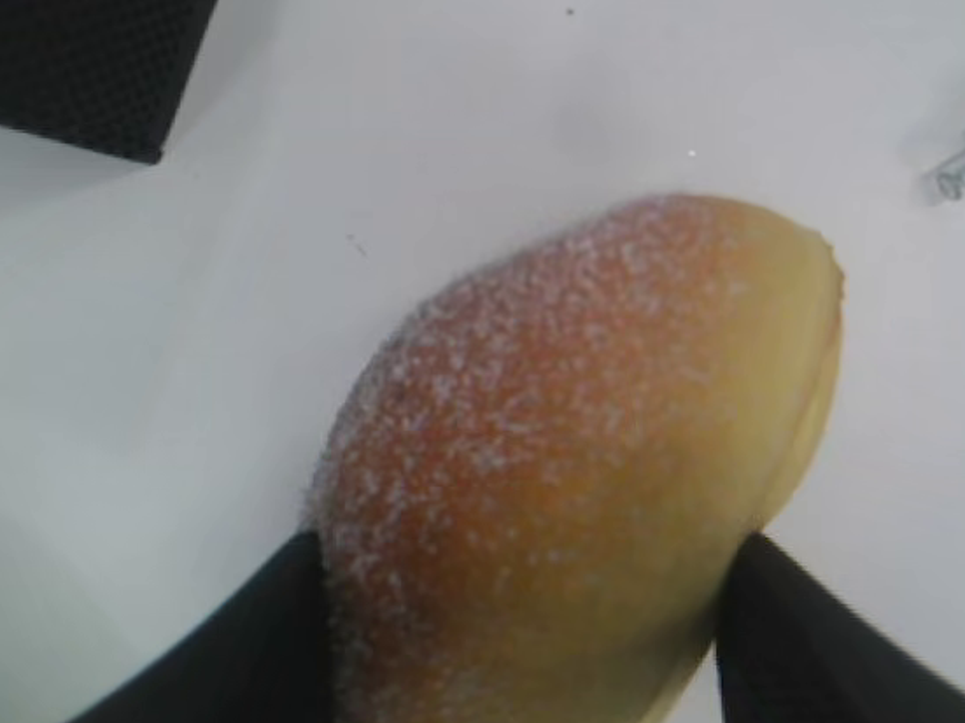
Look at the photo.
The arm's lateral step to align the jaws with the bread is 0.3 centimeters right.
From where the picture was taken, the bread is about 10.3 centimeters away.
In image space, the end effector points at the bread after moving up.
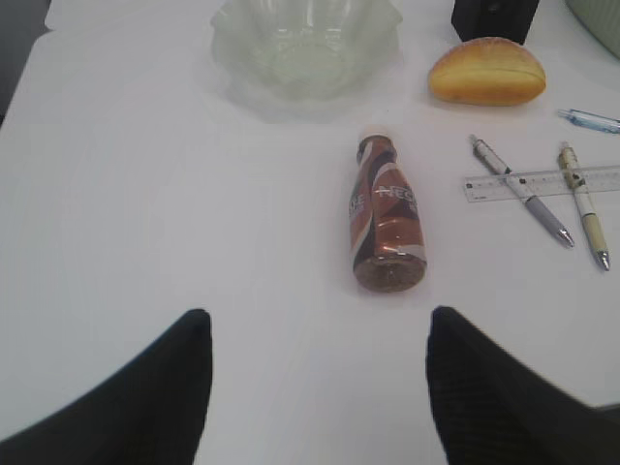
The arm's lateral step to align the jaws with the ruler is 27.2 centimeters right.
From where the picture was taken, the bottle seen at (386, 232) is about 35.9 centimeters away.
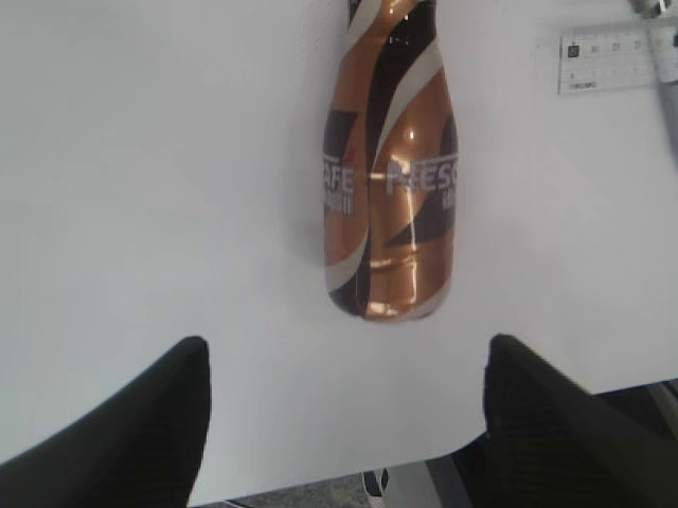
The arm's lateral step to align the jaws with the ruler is 12.8 centimeters right.
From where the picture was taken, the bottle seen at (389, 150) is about 19.7 centimeters away.
